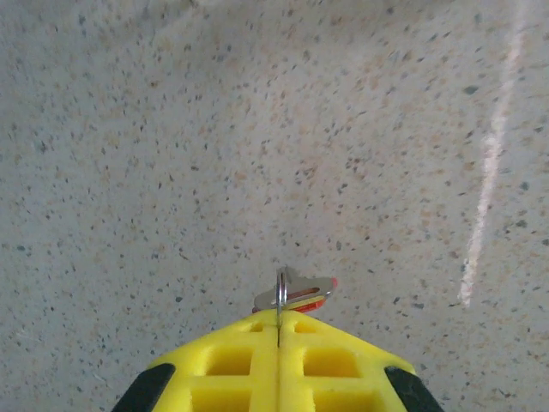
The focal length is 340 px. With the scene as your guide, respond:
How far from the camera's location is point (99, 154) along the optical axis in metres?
0.181

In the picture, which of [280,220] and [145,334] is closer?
[280,220]

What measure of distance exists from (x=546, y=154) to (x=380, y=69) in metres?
0.079

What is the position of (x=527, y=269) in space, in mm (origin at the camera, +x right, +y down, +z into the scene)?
(113, 29, 148)

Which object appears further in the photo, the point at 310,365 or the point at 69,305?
the point at 69,305

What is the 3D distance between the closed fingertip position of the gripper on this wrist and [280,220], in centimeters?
7.8

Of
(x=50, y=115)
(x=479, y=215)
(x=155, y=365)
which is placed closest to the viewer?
(x=155, y=365)

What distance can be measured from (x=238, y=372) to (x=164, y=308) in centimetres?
12.9

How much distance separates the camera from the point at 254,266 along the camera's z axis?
0.173 metres

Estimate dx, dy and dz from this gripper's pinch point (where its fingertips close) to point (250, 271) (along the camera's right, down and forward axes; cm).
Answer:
(-1.3, 0.0, 8.0)

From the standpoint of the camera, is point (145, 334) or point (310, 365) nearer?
point (310, 365)

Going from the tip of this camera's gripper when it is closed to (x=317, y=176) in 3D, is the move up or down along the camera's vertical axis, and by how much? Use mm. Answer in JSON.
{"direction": "up", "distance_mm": 48}

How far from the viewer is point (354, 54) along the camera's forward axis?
0.149m

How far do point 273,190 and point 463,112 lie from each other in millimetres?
92

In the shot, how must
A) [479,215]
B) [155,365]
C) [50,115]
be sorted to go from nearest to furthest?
1. [155,365]
2. [479,215]
3. [50,115]

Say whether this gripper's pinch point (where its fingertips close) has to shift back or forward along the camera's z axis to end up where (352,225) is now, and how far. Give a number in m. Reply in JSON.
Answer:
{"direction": "forward", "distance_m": 0.067}

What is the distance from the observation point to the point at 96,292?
19.4 cm

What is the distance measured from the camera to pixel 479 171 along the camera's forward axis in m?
0.146

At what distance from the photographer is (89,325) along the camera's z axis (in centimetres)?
19.9

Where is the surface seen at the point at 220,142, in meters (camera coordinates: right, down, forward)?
(-0.027, -0.031, 0.167)

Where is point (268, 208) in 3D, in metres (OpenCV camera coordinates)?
(-0.003, 0.001, 0.167)

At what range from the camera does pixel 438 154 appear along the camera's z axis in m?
0.148

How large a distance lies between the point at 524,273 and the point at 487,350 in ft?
0.133

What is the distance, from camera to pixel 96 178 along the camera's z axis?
0.183 meters

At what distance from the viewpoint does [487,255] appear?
0.492ft

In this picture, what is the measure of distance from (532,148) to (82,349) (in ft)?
0.856

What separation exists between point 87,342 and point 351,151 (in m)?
0.190
